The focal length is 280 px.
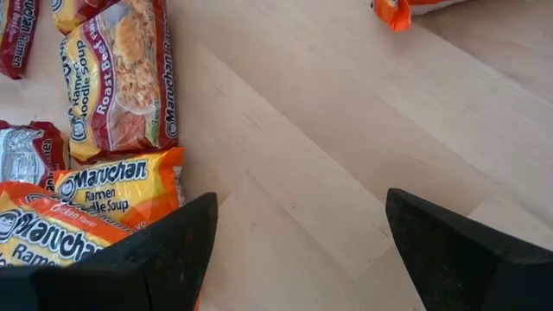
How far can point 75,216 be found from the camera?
18.0 cm

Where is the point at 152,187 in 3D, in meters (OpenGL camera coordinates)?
(-0.083, -0.021, -0.189)

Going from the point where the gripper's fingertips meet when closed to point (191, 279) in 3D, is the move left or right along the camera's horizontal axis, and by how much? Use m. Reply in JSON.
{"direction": "left", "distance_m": 0.034}

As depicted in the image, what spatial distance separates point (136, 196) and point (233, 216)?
69 millimetres

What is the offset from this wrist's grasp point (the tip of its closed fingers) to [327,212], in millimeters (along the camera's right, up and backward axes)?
(22, -17, -71)

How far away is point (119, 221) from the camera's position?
0.193 m

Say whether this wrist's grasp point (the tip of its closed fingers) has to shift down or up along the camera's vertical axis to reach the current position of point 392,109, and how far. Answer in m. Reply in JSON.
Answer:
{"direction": "up", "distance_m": 0.047}

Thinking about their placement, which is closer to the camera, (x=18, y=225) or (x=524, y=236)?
(x=524, y=236)

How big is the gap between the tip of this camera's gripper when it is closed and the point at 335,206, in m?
0.075

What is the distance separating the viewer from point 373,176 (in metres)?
0.170

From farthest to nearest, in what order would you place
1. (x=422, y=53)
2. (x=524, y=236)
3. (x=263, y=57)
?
(x=263, y=57), (x=422, y=53), (x=524, y=236)

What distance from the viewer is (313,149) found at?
0.611 ft

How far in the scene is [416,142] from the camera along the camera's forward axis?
0.162 metres

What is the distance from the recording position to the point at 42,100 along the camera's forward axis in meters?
0.312

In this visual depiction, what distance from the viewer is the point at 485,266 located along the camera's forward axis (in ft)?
0.202

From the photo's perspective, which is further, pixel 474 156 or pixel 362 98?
pixel 362 98

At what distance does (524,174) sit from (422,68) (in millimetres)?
76

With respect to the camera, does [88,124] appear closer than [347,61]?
No

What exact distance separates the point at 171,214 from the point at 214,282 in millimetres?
153

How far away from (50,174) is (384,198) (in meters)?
0.294

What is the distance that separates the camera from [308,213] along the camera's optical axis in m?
0.185

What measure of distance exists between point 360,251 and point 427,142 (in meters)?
0.076

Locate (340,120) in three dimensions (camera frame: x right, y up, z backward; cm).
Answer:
(4.2, 2.3, -18.0)

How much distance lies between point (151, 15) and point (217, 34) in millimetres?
52

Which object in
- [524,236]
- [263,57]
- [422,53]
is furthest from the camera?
[263,57]

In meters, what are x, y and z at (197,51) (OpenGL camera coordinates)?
(-0.064, 0.086, -0.230)

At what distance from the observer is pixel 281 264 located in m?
0.190
